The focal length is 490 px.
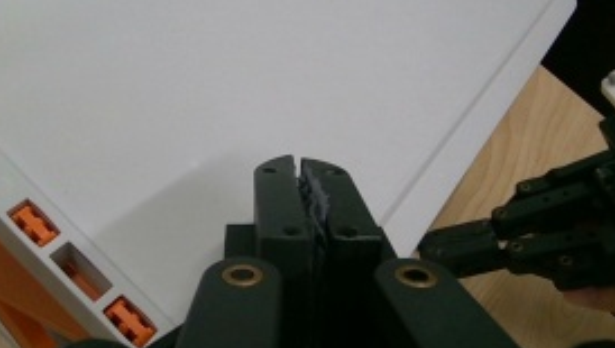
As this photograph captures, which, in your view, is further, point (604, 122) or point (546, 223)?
point (546, 223)

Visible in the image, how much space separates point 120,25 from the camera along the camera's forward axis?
12.4 cm

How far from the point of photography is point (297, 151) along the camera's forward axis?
4.96 inches

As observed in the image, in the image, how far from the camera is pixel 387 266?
75 millimetres

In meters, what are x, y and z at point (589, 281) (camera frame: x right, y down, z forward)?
(0.134, 0.052, 0.247)

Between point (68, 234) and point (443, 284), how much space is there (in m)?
0.067

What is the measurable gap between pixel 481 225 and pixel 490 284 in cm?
9.5

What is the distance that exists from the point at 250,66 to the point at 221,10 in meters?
0.022

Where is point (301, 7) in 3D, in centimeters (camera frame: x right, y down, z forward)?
(-0.2, -5.2, 15.7)

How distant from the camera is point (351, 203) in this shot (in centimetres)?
8.7

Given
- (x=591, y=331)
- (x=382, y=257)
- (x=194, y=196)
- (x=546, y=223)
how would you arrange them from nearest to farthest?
(x=382, y=257), (x=194, y=196), (x=546, y=223), (x=591, y=331)

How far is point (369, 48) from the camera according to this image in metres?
0.159

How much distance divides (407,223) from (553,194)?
0.608 ft

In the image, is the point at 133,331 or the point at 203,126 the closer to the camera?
the point at 133,331

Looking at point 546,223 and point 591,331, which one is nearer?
point 546,223

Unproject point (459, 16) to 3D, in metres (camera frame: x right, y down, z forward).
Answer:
(0.055, -0.057, 0.188)

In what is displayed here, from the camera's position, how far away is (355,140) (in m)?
0.136

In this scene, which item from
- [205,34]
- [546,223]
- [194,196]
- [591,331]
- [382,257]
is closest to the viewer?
[382,257]

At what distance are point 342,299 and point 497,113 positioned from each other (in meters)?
0.107

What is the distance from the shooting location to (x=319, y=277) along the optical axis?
0.261 ft

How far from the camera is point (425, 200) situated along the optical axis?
13.1 centimetres

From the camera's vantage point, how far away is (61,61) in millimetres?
111
